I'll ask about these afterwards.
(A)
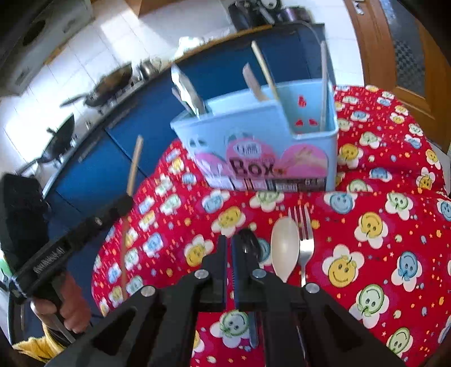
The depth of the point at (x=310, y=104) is 159 millimeters.
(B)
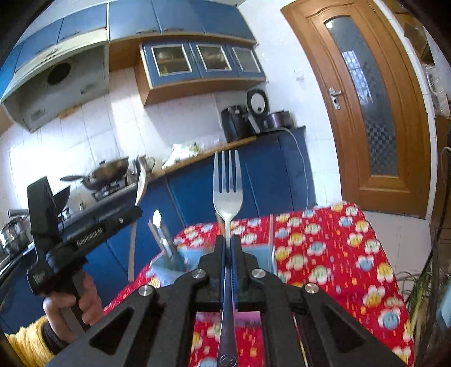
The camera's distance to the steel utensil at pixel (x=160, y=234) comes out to 274 millimeters.
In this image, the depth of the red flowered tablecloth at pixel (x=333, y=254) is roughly 268 millimeters.
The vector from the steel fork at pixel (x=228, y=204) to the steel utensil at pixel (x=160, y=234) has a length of 187 millimeters.
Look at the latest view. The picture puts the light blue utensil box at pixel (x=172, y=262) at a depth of 280 millimeters.
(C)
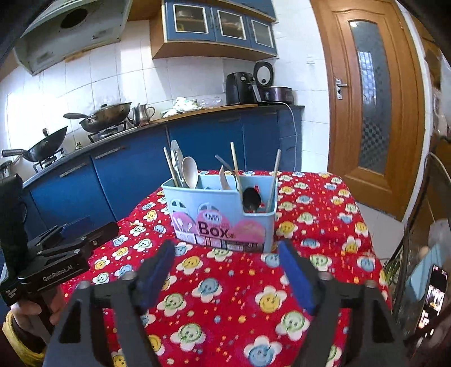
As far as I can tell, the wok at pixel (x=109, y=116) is 656 millimeters from the camera.
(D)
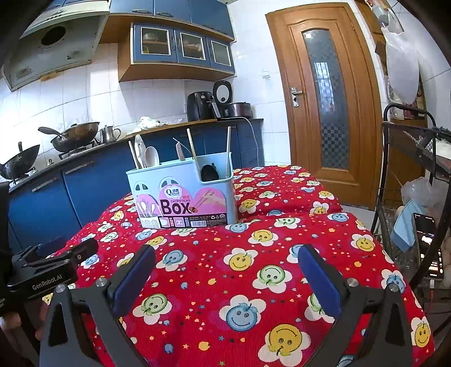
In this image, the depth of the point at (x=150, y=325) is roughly 115 millimeters.
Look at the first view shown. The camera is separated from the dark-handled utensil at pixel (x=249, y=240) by 155 millimeters.
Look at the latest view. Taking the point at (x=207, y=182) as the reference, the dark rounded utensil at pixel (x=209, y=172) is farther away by 46 millimeters.
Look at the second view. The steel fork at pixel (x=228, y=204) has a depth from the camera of 137 millimeters.
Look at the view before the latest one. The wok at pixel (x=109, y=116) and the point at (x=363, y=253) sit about 1069 millimeters from each other.
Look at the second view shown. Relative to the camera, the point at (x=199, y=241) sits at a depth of 493 millimeters.
